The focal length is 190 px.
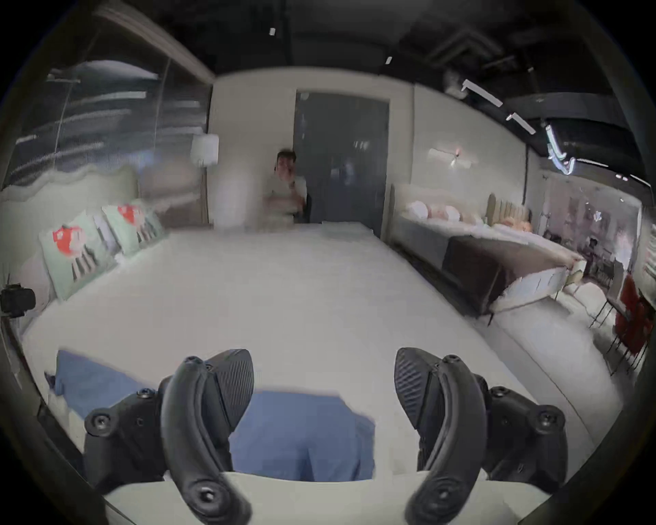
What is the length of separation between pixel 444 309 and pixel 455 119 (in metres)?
3.983

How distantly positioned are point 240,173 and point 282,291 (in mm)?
2643

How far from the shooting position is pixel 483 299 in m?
1.092

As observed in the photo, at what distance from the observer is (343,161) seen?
2645mm

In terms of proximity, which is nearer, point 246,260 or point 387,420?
point 387,420

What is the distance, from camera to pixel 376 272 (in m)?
0.682

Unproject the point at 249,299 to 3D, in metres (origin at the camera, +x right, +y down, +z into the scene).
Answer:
(-0.208, 0.095, 0.484)

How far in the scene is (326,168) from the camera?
2664 mm

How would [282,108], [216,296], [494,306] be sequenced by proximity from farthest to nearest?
1. [282,108]
2. [494,306]
3. [216,296]

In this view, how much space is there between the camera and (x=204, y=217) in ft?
8.345

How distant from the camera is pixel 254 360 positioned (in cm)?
30.6

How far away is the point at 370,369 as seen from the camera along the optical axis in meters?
0.305

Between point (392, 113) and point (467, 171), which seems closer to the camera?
point (392, 113)

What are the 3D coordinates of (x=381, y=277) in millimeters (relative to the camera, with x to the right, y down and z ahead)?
(185, 47, 653)

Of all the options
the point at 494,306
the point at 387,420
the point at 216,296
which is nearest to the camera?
the point at 387,420

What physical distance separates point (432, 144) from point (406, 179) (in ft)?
2.803

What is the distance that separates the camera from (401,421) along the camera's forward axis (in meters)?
0.208

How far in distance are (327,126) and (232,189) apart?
1679 mm

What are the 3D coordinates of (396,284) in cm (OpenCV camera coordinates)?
(22.5, 6.7, 60.9)

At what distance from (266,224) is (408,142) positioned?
2803 millimetres

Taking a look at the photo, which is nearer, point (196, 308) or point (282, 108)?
point (196, 308)

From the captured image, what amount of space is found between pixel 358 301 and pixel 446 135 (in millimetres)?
3753

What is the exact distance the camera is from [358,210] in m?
2.971
